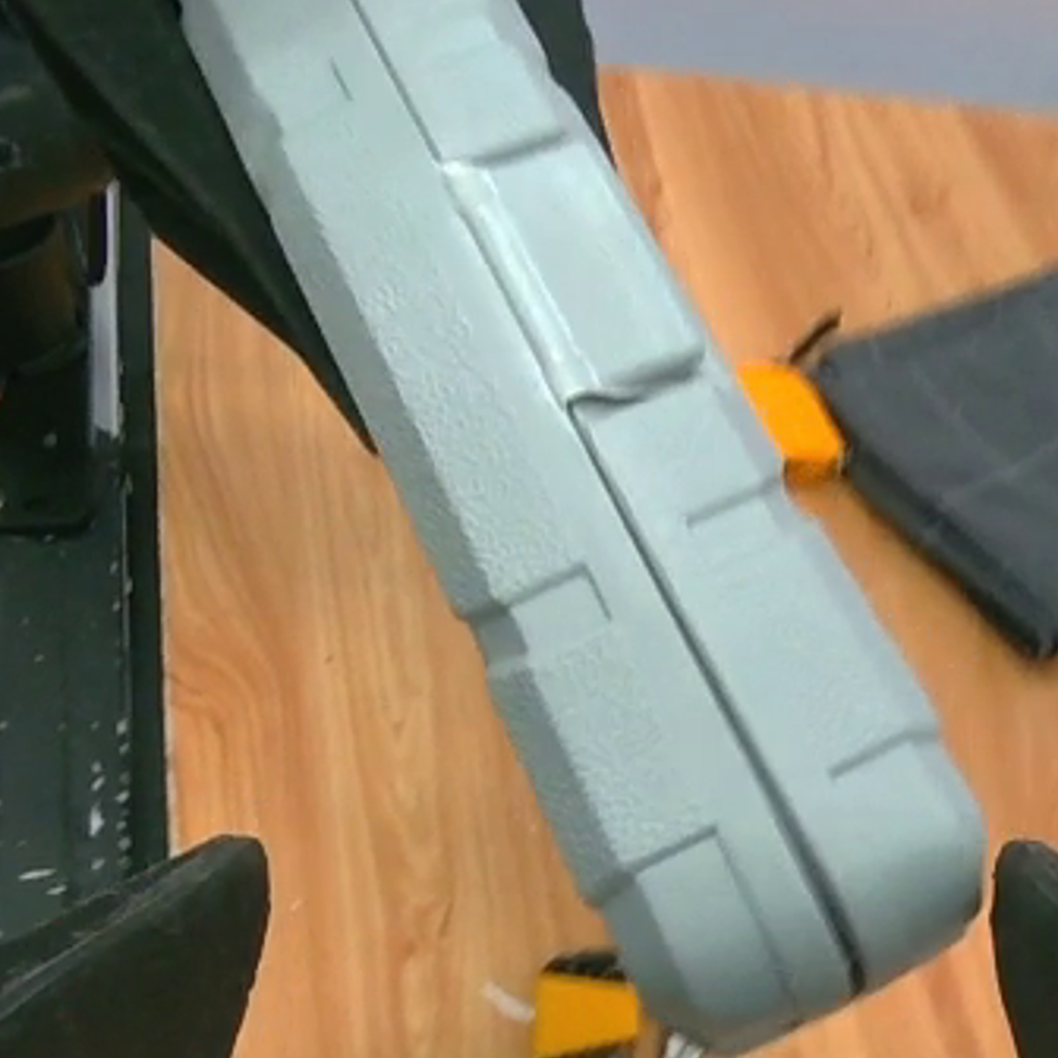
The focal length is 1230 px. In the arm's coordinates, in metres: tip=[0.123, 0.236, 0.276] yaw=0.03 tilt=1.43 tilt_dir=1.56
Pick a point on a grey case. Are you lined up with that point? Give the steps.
Grey case: pixel (725, 732)
Where the gripper would land if lowered straight down: (624, 870)
Gap right in the image ≈ 0.008 m
Gap up in the image ≈ 0.011 m
Image right, in the arm's axes = (cos(yaw), sin(yaw)) = (cos(0.03), sin(0.03)) = (1.000, 0.030)
Image up, in the arm's axes = (-sin(yaw), cos(yaw)) = (-0.030, 1.000)
Move = gap right × image right + gap up × image up = 0.008 × (1.000, 0.030) + 0.011 × (-0.030, 1.000) = (0.008, 0.011) m
Goal = tip + move = (0.123, 0.236) + (0.008, 0.011) = (0.131, 0.247) m
Distance to move = √(0.008² + 0.011²) = 0.014 m
Lined up (within 0.02 m)? 0.014 < 0.02, so yes
